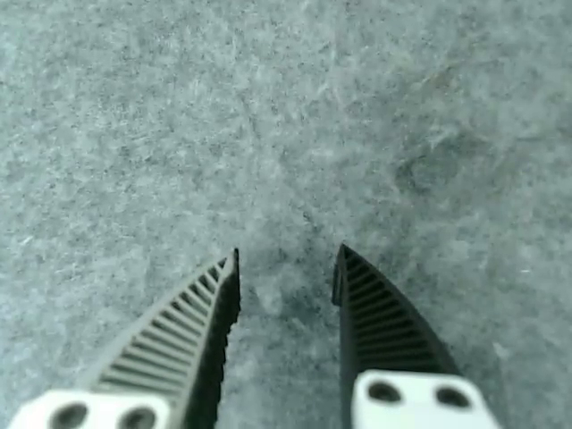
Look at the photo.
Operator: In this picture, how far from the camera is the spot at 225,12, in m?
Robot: 0.164 meters
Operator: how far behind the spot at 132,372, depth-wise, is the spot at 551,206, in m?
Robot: 0.066 meters
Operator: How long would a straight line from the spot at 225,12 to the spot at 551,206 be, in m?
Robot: 0.146 meters
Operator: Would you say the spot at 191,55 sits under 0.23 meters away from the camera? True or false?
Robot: True
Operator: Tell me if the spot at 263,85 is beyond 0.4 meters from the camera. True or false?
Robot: False
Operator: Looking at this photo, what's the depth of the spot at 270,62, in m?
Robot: 0.160 meters
